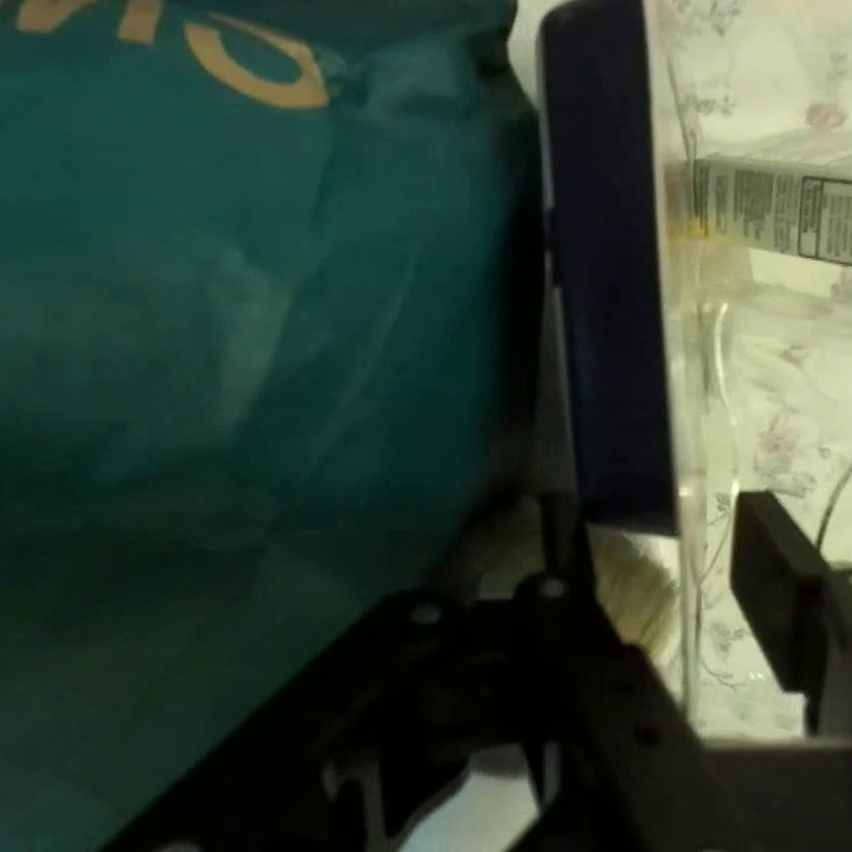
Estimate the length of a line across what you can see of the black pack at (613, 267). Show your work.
Real size ≈ 2.0 cm
Endpoints: (548, 272), (659, 265)
Apparent size = √((659 − 548)² + (272 − 265)²) = 111 px
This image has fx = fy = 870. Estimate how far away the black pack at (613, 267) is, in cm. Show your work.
Distance from the camera = focal length × real size / apparent size = 870 × 2.0 / 111 = 15.7 cm
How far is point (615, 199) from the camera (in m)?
0.143
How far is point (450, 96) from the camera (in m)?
0.150
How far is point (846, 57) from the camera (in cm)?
40.1
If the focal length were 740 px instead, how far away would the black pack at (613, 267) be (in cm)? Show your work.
Distance from the camera = focal length × real size / apparent size = 740 × 2.0 / 111 = 13.3 cm
